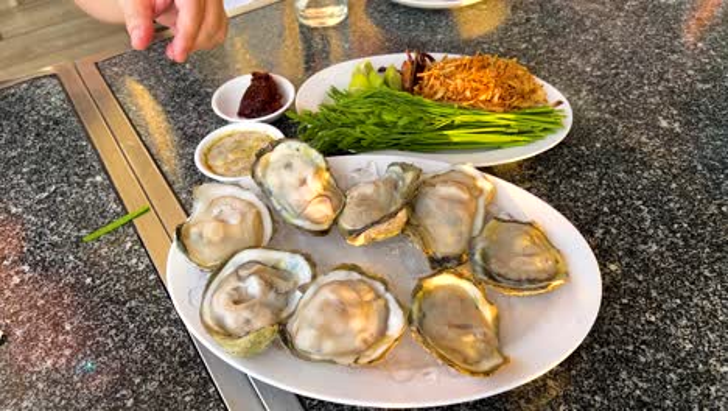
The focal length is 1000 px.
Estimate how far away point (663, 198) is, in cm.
92.9
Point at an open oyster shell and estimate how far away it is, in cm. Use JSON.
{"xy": [346, 319], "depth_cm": 76.4}
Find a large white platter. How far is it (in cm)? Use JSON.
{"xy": [461, 156], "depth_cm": 97.0}
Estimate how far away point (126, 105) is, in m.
1.078
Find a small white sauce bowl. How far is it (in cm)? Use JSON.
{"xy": [226, 131], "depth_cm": 99.5}
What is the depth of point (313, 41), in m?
1.197
